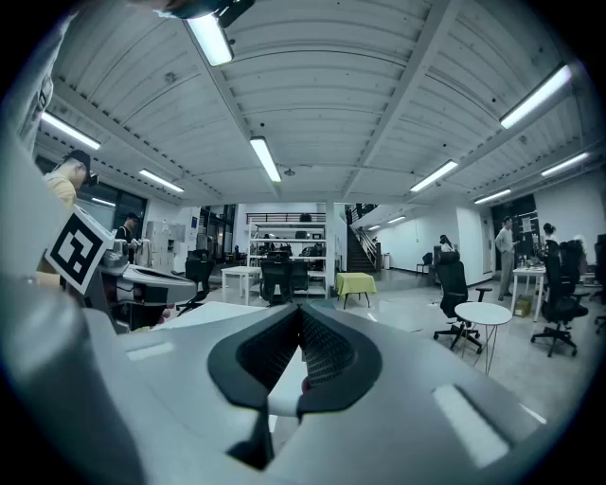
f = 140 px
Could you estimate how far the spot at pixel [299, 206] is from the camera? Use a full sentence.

From the look of it, the spot at pixel [299, 206] is 5.45 metres from the camera.

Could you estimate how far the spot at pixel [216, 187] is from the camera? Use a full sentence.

From the look of it, the spot at pixel [216, 187] is 3.58 metres from the camera.

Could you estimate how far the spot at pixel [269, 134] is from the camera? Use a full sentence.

From the look of it, the spot at pixel [269, 134] is 1.91 metres from the camera.

